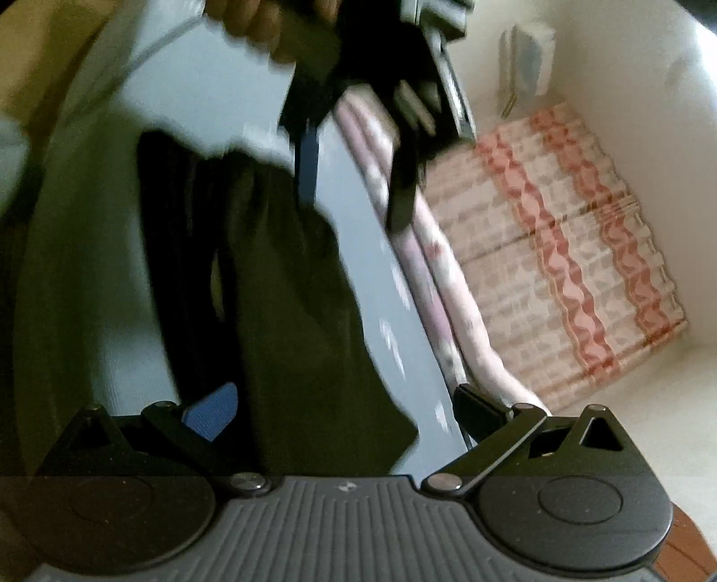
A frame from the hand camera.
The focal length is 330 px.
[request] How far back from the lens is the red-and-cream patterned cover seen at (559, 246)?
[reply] Around 7.5 feet.
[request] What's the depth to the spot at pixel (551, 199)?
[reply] Around 7.7 feet.
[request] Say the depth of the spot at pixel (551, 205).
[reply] Around 7.6 feet.
